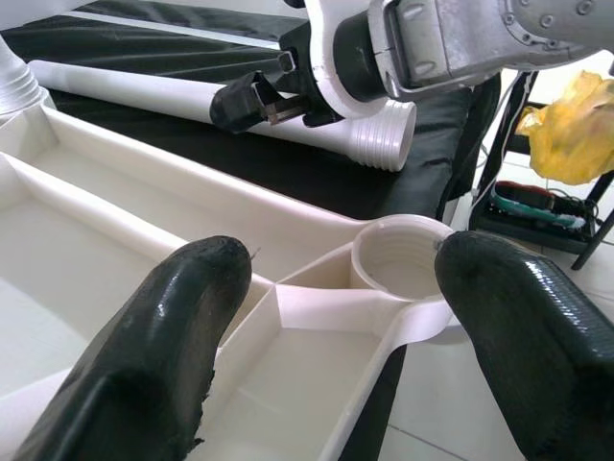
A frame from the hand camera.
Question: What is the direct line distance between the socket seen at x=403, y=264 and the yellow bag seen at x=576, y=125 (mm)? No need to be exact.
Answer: Around 763 mm, point to point.

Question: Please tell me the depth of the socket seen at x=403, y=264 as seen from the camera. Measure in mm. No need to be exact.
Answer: It's about 216 mm away.

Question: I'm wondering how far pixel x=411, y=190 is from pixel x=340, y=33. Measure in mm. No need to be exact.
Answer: About 156 mm.

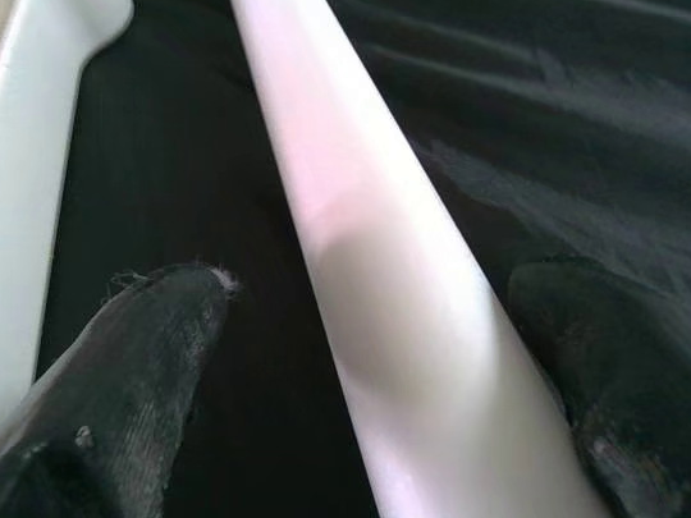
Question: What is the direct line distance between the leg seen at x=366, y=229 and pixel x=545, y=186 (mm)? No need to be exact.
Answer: Around 68 mm, point to point.

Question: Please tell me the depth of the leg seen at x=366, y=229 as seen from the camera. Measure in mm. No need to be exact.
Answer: It's about 103 mm away.

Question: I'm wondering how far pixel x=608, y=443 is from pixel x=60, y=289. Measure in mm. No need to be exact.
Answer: About 133 mm.

